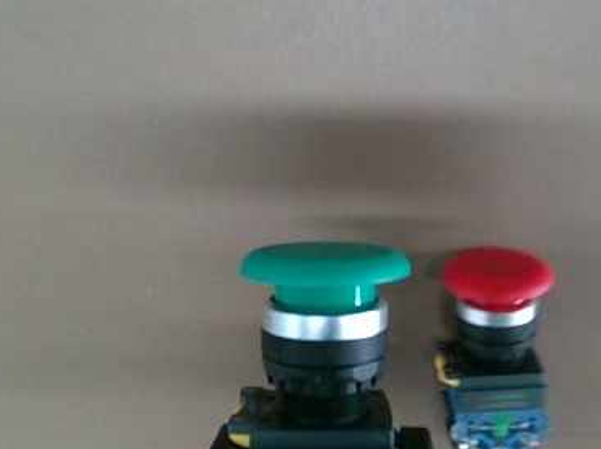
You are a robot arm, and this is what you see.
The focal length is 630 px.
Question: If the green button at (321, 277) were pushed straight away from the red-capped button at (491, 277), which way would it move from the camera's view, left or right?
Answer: Left.

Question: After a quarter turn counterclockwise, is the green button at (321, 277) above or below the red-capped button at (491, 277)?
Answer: Below.

